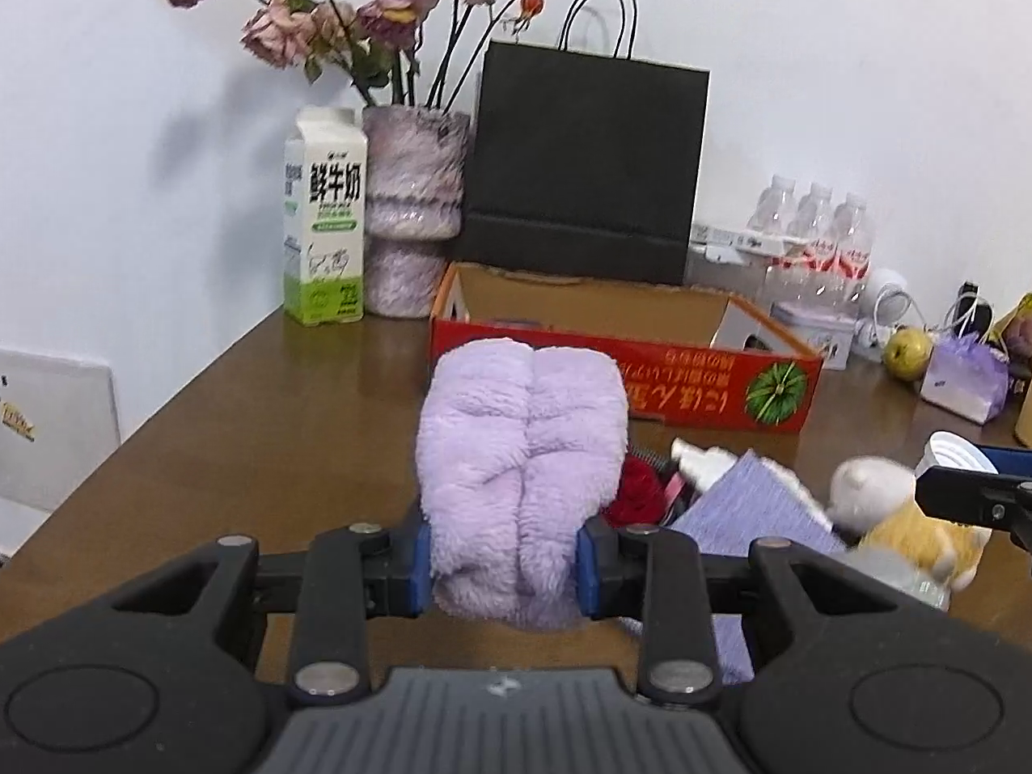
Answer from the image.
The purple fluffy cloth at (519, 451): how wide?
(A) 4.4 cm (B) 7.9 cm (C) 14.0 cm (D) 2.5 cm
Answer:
A
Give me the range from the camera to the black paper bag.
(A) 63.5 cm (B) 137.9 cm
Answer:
A
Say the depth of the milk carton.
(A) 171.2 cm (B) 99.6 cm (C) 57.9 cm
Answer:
C
